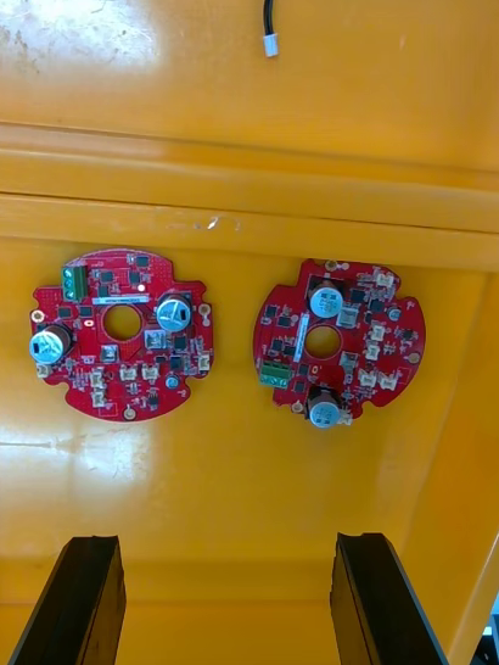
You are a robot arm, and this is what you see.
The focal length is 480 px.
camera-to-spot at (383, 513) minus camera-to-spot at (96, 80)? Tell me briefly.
The spot at (383, 513) is 12.1 centimetres farther back.

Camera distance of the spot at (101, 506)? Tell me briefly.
Depth: 29.8 centimetres.

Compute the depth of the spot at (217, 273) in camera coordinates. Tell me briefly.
Depth: 24.5 centimetres.

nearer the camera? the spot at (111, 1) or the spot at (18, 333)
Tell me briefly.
the spot at (111, 1)

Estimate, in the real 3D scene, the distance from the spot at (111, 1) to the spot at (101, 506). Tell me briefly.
Somewhere around 27.0 centimetres.

